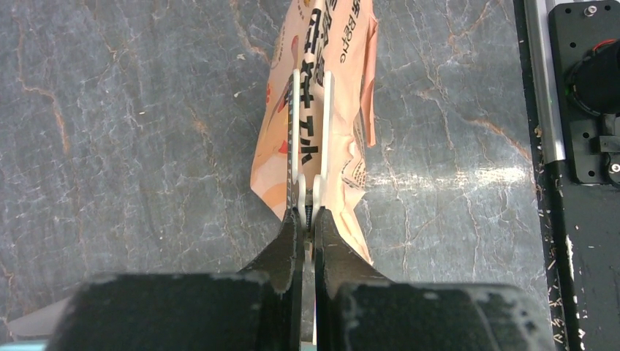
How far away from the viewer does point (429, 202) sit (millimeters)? 339 millimeters
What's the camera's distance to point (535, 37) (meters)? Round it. 0.35 meters
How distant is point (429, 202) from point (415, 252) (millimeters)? 56 millimeters
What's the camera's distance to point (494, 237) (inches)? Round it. 13 inches
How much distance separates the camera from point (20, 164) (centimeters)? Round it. 38 centimeters
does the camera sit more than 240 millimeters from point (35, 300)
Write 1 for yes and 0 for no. 1
